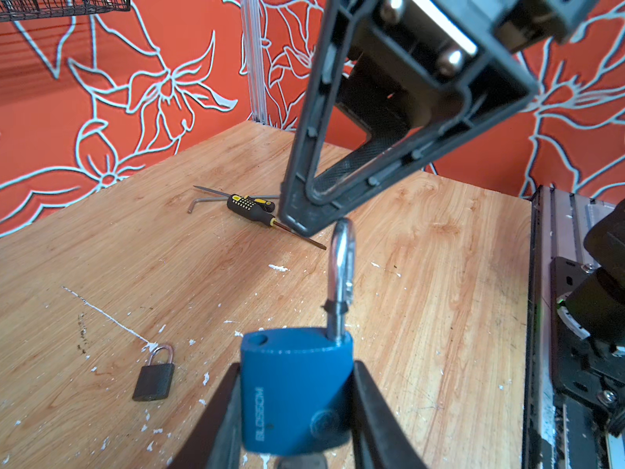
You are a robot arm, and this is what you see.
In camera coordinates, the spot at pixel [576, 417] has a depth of 26.8 cm.
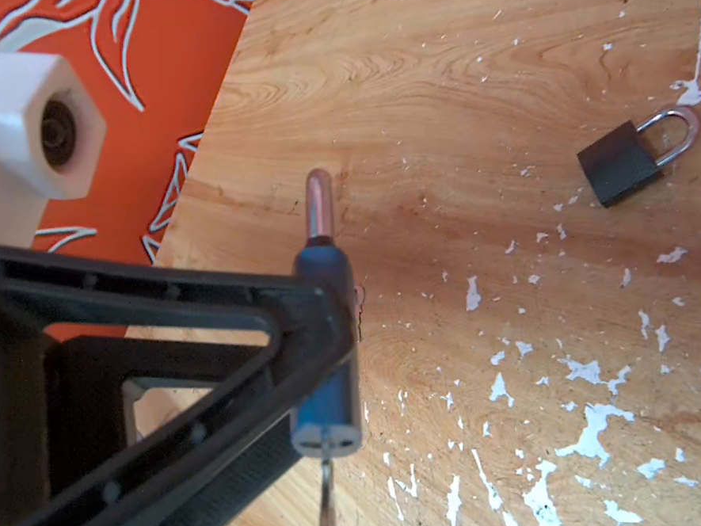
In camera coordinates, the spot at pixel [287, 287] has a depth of 10.0 cm.
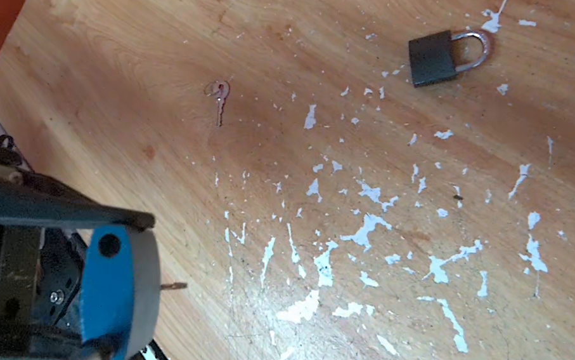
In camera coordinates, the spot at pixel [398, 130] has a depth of 31.0 cm.
